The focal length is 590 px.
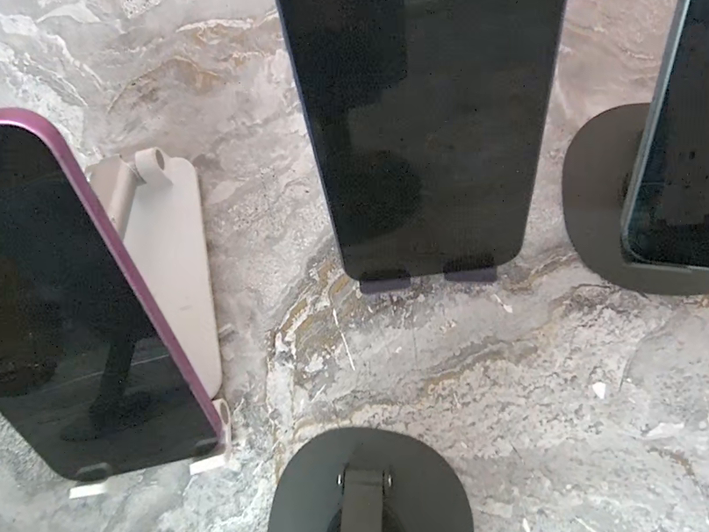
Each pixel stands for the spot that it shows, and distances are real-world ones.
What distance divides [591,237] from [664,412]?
0.072m

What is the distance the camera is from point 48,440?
230 millimetres

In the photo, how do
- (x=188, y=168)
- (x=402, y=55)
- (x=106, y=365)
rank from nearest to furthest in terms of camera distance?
1. (x=402, y=55)
2. (x=106, y=365)
3. (x=188, y=168)

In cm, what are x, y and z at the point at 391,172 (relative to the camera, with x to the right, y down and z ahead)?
(1.2, -2.9, 19.0)

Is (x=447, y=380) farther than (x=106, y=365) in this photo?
Yes

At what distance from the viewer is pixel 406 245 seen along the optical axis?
22.4 centimetres

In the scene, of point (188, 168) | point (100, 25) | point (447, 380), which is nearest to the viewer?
point (447, 380)

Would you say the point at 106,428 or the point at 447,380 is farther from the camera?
the point at 447,380

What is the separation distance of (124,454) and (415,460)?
11.7 centimetres

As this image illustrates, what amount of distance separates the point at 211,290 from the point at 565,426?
163mm

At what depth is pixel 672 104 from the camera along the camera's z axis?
172mm

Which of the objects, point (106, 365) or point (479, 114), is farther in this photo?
point (106, 365)

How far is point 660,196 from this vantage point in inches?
7.43

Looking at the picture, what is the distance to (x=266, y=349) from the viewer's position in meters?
0.266

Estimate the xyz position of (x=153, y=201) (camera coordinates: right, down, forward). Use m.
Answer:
(-0.096, -0.029, 0.281)

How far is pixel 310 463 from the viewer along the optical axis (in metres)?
0.251

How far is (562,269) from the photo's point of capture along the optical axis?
25.4 cm

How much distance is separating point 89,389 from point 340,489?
0.105m

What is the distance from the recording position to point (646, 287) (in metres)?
0.248

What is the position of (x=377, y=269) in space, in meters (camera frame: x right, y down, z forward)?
(0.009, 0.001, 0.235)

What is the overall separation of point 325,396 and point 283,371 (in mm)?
21

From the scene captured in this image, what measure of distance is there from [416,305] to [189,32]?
0.183 meters

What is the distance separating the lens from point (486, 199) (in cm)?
20.5
